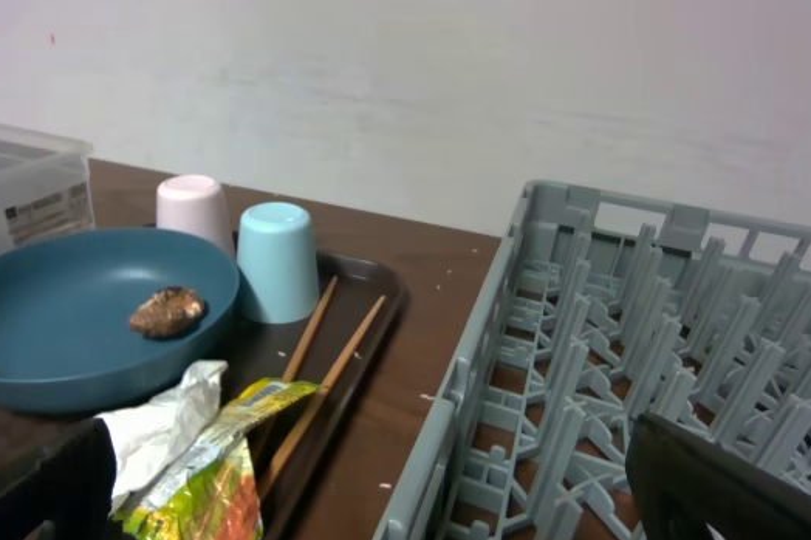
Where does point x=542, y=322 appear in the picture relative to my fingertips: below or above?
Above

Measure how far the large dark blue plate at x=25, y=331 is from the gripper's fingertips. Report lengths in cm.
About 38.4 cm

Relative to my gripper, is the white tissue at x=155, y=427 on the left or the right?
Left

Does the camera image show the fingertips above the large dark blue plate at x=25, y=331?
No

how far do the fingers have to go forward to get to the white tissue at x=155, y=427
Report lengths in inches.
About 5.4 in

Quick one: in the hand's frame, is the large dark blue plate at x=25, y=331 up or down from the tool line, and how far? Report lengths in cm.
12.3 cm down

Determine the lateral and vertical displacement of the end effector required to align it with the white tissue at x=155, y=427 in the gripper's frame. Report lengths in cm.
11.7 cm left, then 11.3 cm down

